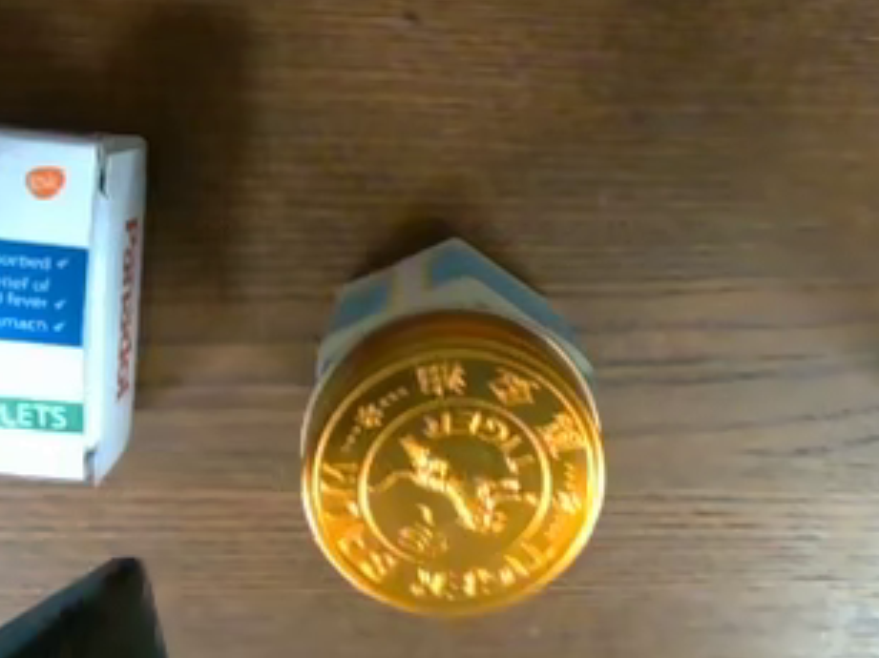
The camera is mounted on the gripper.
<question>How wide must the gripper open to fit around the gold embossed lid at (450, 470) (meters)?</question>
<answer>0.037 m</answer>
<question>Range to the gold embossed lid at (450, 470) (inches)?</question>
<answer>4.6 in</answer>
